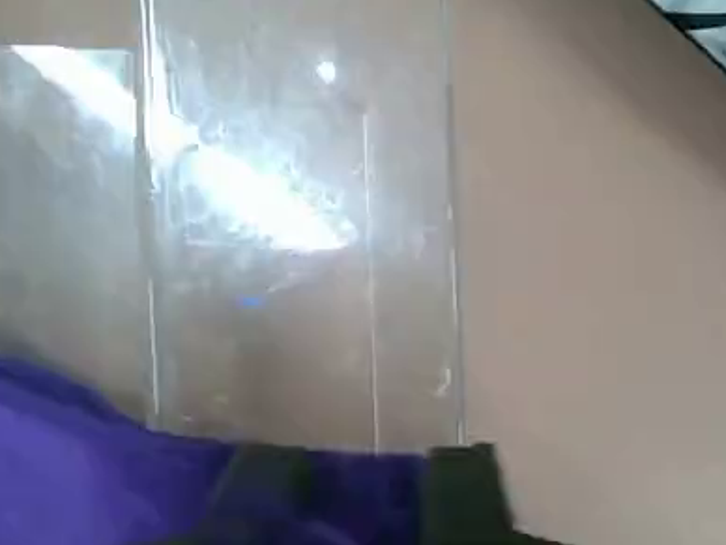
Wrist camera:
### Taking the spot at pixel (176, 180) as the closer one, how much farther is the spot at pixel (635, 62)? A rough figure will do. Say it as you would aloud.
Thirteen centimetres

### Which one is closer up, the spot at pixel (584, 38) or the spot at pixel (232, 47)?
The spot at pixel (232, 47)

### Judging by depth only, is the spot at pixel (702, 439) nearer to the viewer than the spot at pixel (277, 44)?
No

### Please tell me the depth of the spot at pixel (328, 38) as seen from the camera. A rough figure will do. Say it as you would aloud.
Eighteen centimetres

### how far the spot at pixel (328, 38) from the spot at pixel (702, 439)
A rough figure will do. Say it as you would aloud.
Twenty-five centimetres

